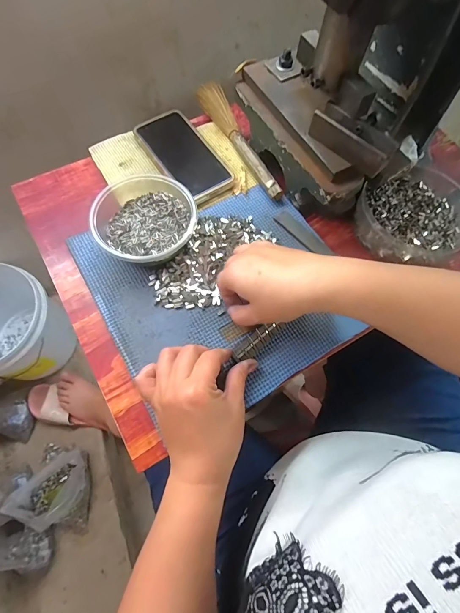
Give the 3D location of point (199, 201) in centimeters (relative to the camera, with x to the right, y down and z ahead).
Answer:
(-3.9, -13.6, 42.1)

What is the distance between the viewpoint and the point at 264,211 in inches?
16.65

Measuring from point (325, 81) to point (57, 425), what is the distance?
0.996 m

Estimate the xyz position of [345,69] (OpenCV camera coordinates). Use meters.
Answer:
(0.115, -0.235, 0.324)

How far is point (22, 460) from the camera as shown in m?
0.917

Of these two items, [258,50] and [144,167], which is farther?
[258,50]

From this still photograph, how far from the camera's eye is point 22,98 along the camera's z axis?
546 millimetres

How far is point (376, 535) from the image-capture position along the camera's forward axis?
0.644 feet

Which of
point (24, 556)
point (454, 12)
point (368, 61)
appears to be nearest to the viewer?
point (454, 12)

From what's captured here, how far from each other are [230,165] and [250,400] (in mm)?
310

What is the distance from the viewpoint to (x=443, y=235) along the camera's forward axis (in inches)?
16.25

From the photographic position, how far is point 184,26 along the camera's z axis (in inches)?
20.80

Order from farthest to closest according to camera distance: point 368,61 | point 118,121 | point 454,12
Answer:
point 118,121 > point 368,61 > point 454,12

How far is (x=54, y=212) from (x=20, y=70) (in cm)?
29.5

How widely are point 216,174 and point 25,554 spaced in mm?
970

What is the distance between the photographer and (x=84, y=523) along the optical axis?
2.712ft

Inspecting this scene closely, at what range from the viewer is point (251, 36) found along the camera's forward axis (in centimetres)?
55.3

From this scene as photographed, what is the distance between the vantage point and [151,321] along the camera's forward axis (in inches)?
14.28

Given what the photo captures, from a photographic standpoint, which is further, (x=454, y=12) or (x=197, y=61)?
(x=197, y=61)

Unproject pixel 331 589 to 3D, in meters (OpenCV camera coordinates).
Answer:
(0.058, 0.161, 0.185)

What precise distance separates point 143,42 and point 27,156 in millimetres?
286

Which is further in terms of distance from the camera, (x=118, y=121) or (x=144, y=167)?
(x=118, y=121)

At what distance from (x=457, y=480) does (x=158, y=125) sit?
510 millimetres
